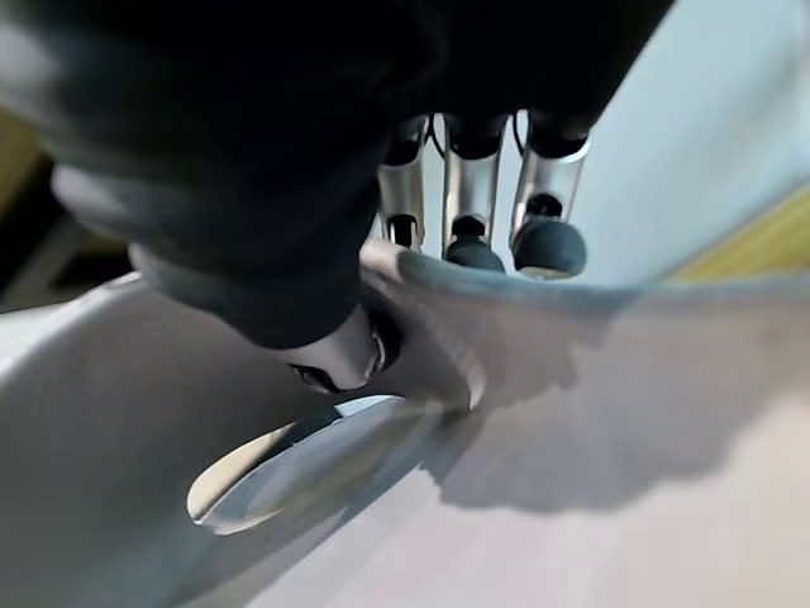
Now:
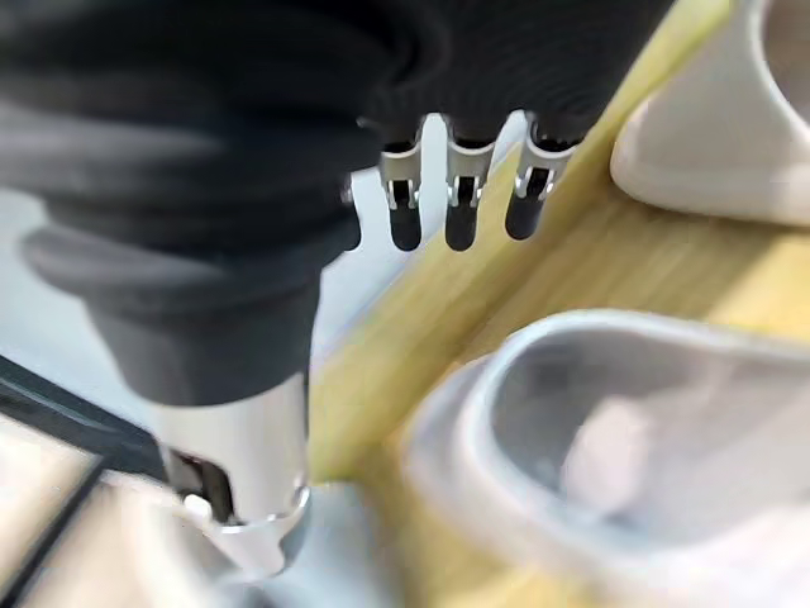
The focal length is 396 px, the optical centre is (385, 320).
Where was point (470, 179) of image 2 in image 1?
on the gripper
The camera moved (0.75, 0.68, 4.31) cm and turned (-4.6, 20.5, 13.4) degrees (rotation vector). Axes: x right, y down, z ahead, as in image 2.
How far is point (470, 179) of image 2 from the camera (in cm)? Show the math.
Same point in image 1: it moves with the camera, so can't triangulate
Depth by eye ≈ 13.6 cm
